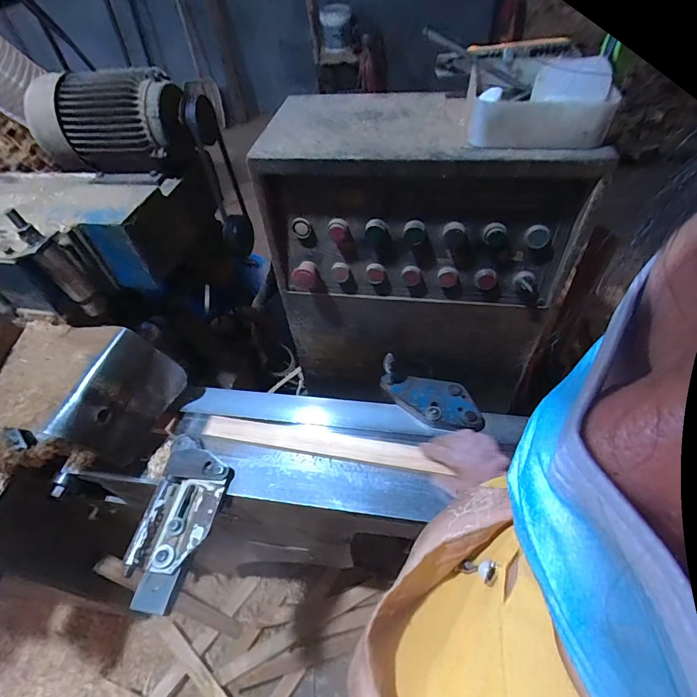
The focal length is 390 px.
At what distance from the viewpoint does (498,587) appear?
0.249 m

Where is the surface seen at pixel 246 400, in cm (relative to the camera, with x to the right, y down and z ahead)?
(-20.2, 10.2, 77.9)

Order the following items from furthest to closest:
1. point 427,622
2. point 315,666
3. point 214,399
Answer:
point 315,666, point 214,399, point 427,622

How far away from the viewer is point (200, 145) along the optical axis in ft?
2.604

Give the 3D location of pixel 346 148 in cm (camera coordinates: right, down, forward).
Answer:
(-0.2, -25.2, 49.7)

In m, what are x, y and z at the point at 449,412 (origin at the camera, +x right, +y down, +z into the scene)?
(0.179, 0.114, 0.700)

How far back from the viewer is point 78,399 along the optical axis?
0.601 meters

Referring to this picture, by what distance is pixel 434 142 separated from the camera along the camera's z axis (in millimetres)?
487

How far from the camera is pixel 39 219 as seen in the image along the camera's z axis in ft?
2.278

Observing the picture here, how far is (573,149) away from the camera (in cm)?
45.2

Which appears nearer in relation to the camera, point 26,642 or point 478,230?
point 478,230

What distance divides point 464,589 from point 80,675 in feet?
4.672

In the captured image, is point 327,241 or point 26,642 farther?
point 26,642

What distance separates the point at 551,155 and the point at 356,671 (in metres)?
0.525

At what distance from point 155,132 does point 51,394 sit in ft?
1.655

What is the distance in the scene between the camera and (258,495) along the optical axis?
26.61 inches

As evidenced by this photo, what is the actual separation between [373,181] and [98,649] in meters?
1.501

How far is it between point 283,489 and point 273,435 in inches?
4.01

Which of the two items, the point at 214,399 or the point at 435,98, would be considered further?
the point at 214,399

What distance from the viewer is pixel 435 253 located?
58.1cm

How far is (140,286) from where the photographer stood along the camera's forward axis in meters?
0.790

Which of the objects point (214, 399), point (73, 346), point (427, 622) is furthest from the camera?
point (214, 399)

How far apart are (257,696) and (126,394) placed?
3.211 ft
